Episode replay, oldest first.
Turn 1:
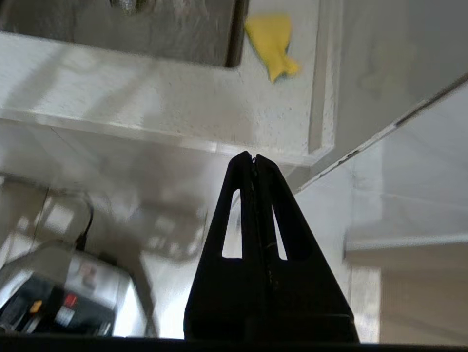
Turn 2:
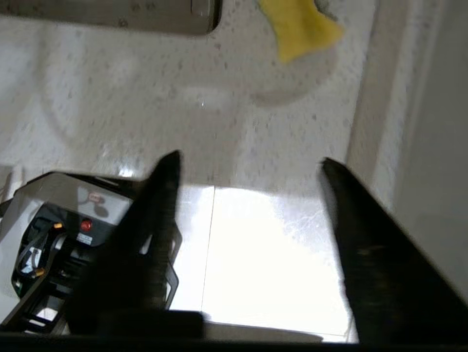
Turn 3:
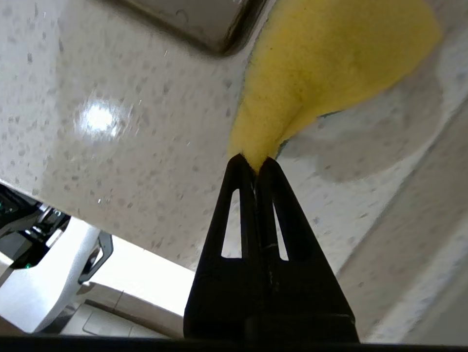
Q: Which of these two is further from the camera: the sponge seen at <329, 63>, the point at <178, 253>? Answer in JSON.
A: {"value": "point at <178, 253>"}
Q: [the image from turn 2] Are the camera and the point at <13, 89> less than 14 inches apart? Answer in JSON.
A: {"value": true}
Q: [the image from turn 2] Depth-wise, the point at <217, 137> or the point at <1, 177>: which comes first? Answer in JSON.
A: {"value": "point at <217, 137>"}
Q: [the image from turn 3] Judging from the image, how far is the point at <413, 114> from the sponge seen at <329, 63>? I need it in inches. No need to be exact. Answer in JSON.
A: {"value_in": 2}
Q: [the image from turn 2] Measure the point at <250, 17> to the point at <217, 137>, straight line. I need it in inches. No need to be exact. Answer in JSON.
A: {"value_in": 3}
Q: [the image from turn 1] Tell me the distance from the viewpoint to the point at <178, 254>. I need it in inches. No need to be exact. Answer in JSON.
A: {"value_in": 48}
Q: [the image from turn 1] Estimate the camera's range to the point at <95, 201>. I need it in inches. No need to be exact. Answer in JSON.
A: {"value_in": 49}
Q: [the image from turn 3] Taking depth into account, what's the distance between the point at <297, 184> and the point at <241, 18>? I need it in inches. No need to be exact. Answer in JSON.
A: {"value_in": 3}
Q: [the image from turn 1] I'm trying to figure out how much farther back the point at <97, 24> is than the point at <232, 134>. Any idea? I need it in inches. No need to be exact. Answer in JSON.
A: {"value_in": 10}
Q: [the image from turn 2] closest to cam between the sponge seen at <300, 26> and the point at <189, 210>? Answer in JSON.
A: {"value": "sponge seen at <300, 26>"}
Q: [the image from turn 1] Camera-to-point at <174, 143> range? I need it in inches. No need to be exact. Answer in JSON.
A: {"value_in": 16}
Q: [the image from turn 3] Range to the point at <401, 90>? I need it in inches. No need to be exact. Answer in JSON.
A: {"value_in": 6}
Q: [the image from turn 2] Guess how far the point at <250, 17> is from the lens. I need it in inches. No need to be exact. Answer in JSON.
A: {"value_in": 9}
